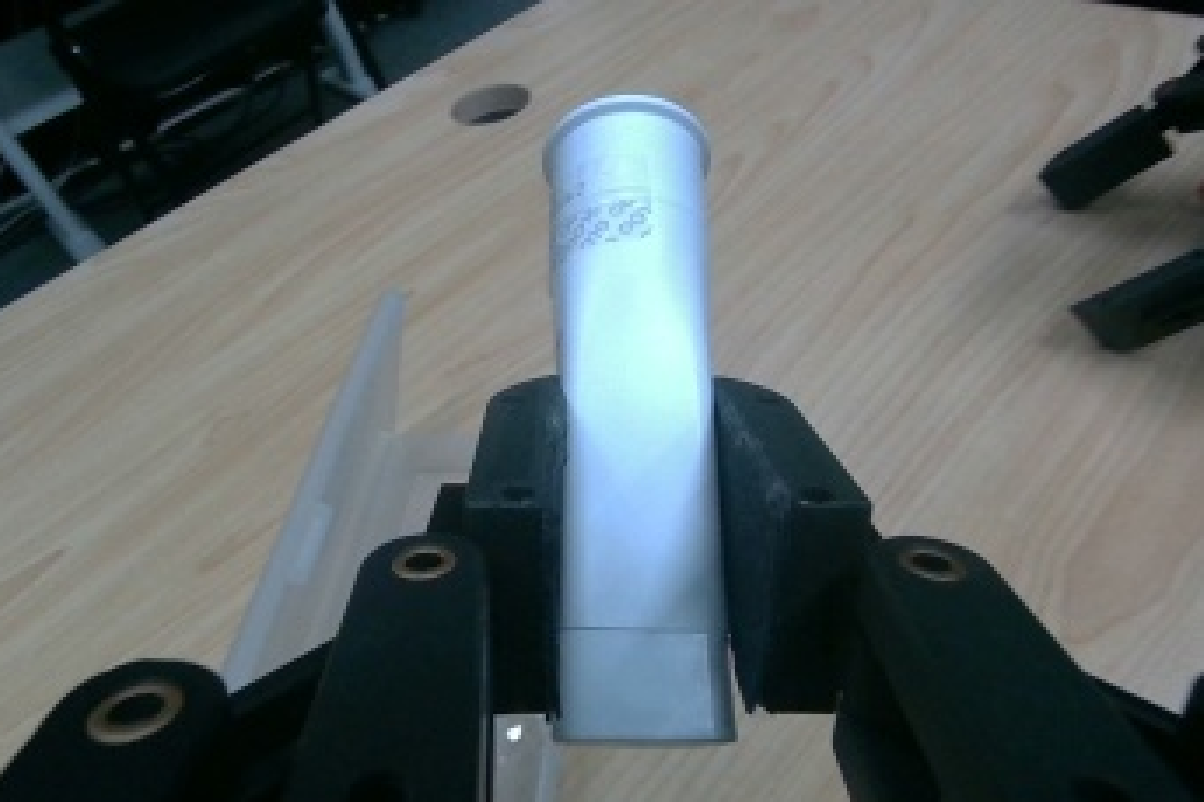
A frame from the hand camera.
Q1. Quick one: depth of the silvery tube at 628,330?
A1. Roughly 10.3 centimetres.

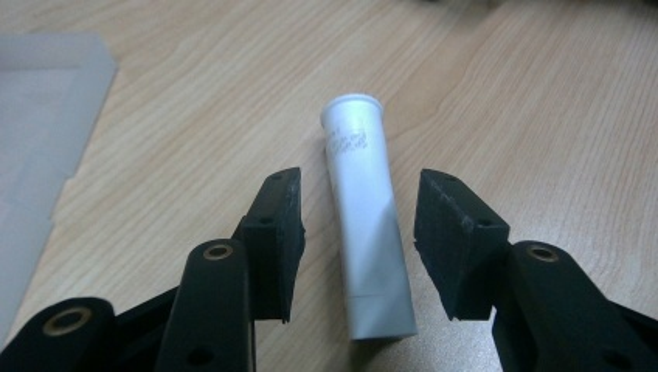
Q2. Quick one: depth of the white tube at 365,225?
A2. Roughly 10.3 centimetres.

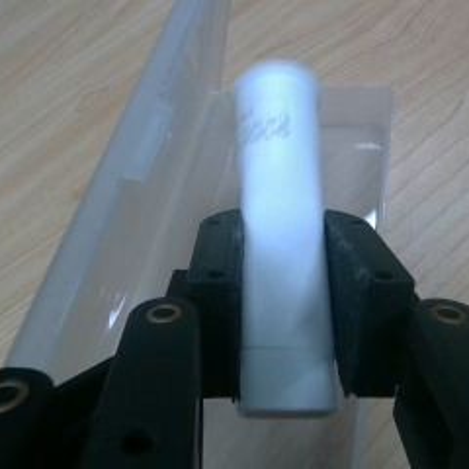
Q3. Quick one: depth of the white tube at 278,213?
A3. Roughly 9.9 centimetres.

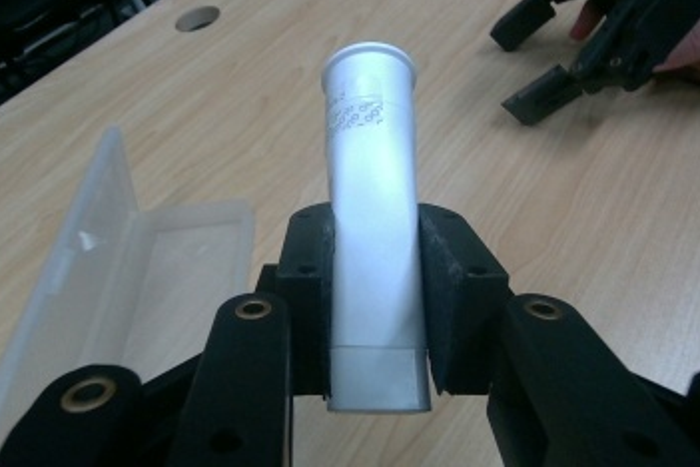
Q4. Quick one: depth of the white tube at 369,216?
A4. Roughly 9.9 centimetres.

